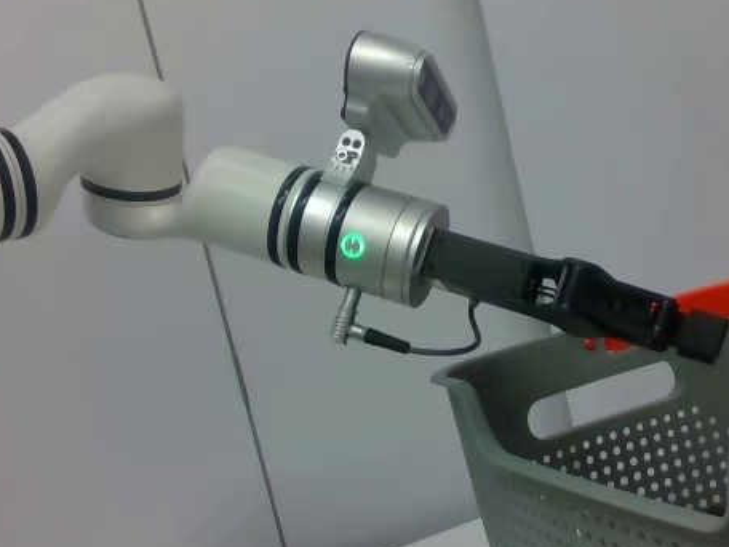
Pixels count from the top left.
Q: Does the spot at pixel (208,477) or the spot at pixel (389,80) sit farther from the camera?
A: the spot at pixel (208,477)
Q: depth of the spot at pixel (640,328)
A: 47.6cm
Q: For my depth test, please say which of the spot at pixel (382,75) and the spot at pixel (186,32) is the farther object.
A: the spot at pixel (186,32)
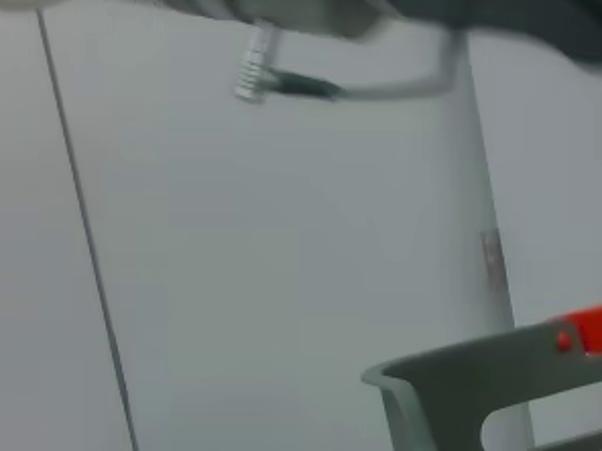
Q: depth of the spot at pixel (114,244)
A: 85.9cm
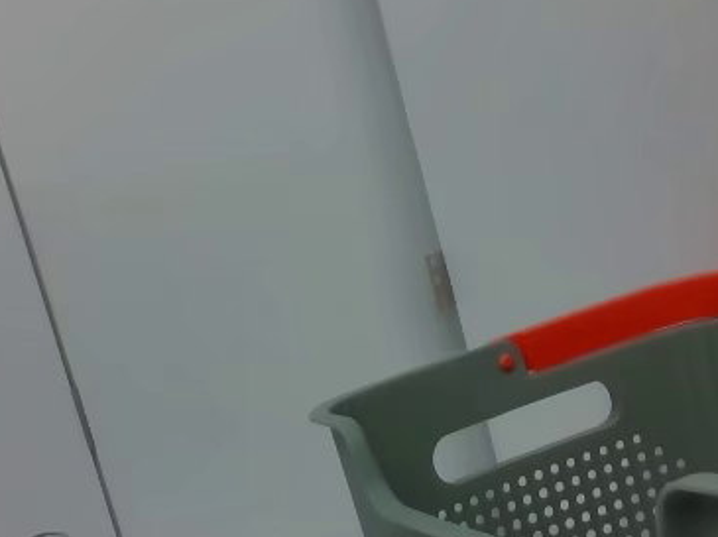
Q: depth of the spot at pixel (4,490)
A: 81.9cm
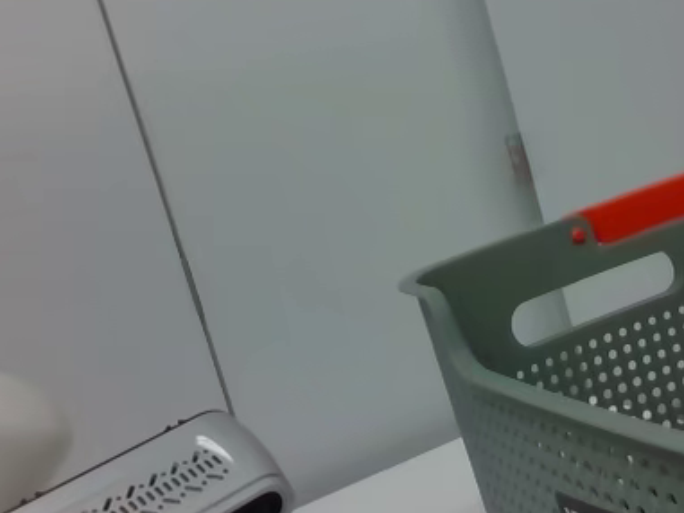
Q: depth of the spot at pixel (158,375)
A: 86.0cm
